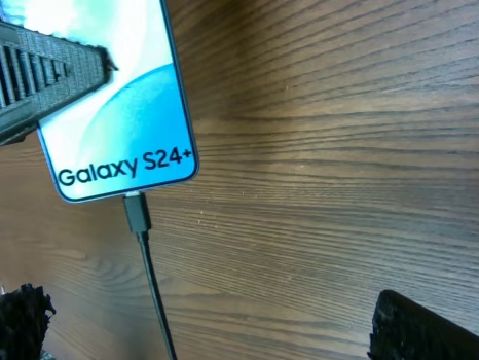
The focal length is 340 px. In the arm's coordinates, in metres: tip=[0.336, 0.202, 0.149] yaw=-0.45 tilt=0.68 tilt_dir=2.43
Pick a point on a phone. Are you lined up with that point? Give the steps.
Phone: pixel (117, 139)
Going straight down, the gripper lands at: (365, 187)
Gap right in the picture ≈ -0.085 m
Gap up in the picture ≈ 0.036 m
Picture right, in the arm's axes = (cos(yaw), sin(yaw)) = (cos(-0.45), sin(-0.45)) = (0.900, -0.435)
Picture up, in the arm's axes = (-sin(yaw), cos(yaw)) = (0.435, 0.900)
Move = gap right × picture right + gap up × picture up = -0.085 × (0.900, -0.435) + 0.036 × (0.435, 0.900) = (-0.061, 0.069) m
Target = tip + move = (0.336, 0.202) + (-0.061, 0.069) = (0.275, 0.271) m
Length of the move = √((-0.061)² + 0.069²) = 0.092 m
Lined up (within 0.02 m)? 0.092 ≥ 0.02, so no
